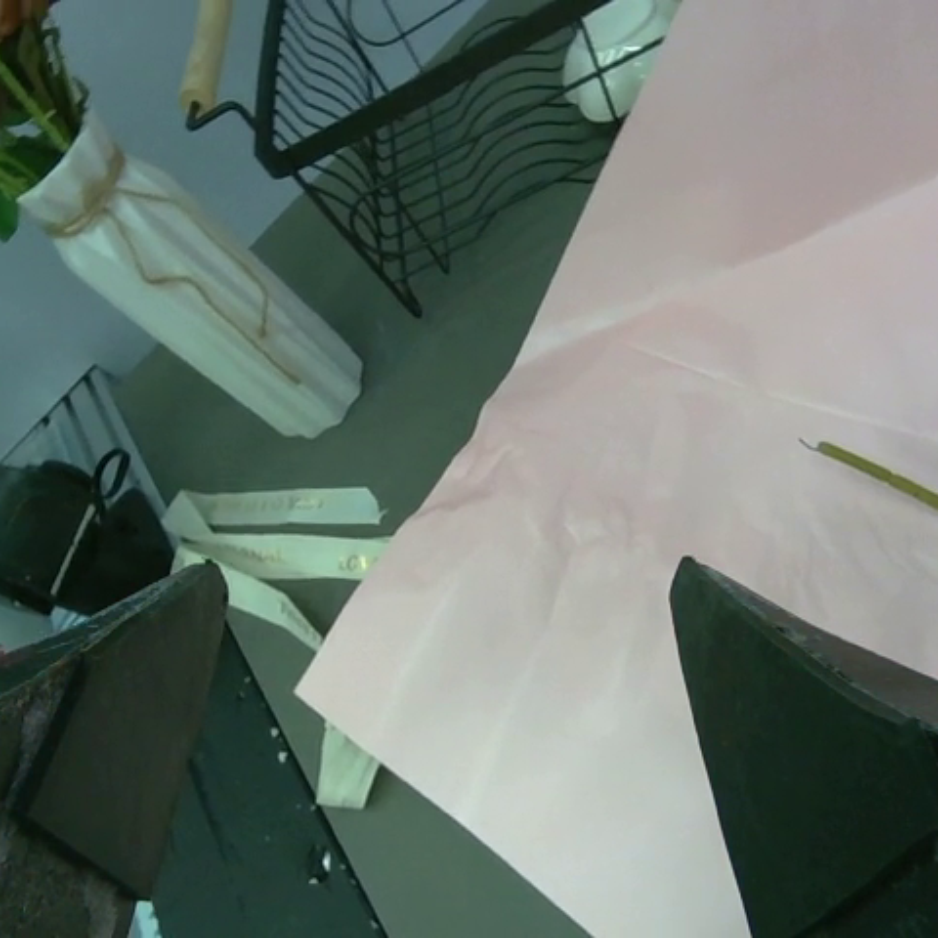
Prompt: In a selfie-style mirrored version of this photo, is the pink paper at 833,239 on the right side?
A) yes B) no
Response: B)

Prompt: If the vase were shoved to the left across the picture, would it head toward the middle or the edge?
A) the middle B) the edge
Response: B)

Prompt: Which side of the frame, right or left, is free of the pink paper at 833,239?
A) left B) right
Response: A)

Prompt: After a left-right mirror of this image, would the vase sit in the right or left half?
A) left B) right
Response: B)

